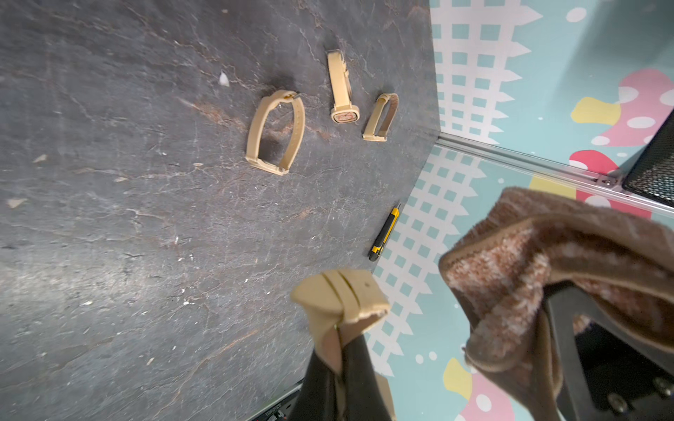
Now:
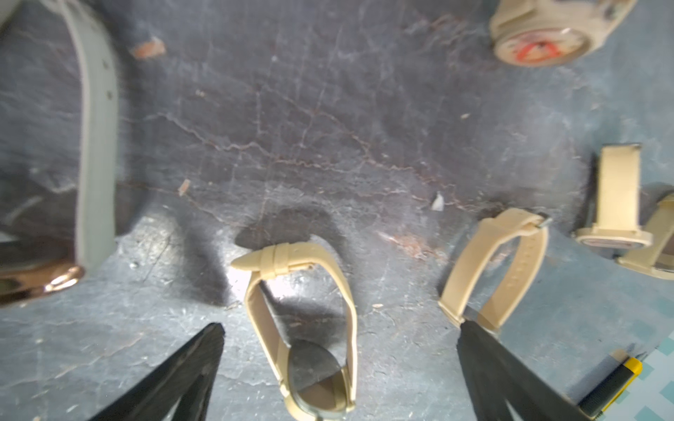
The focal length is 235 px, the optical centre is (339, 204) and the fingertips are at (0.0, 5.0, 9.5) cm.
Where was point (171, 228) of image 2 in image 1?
out of view
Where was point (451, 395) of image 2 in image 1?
[284, 242]
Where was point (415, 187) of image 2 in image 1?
[200, 63]
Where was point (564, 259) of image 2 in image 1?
[331, 135]
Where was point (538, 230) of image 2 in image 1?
[293, 99]
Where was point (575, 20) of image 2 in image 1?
out of view
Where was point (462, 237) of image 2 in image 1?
[252, 110]
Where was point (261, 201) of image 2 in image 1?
[44, 53]
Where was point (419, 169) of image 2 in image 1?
[199, 49]
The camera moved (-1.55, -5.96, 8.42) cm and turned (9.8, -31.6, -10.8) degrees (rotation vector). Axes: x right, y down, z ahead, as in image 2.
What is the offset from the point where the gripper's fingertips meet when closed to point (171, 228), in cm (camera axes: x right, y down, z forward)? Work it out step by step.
In image 1: out of view, so can't triangulate
Depth ≈ 8.7 cm
Right of the camera = (x - centre x) * depth / focal length = (171 - 339) * 8.7 / 235 = -6.2 cm
Down from the camera = (y - centre y) * depth / focal length = (228 - 204) * 8.7 / 235 = 0.9 cm
From the fingertips = (right, down, depth) - fingertips = (-6.2, 0.9, 8.7) - (0.0, 5.0, 9.5) = (-6.2, -4.1, -0.8) cm
Would closing now pinch that exact spot? no
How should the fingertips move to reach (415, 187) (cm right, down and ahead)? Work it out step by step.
In image 1: (200, 63)
Lens distortion: small, but non-square pixels can throw off triangulation
Depth ≈ 11.6 cm
Right of the camera = (x - centre x) * depth / focal length = (415 - 339) * 11.6 / 235 = 3.8 cm
Down from the camera = (y - centre y) * depth / focal length = (187 - 204) * 11.6 / 235 = -0.8 cm
From the fingertips = (right, down, depth) - fingertips = (3.8, -0.8, 11.6) - (0.0, 5.0, 9.5) = (3.8, -5.8, 2.1) cm
Would closing now pinch that exact spot? no
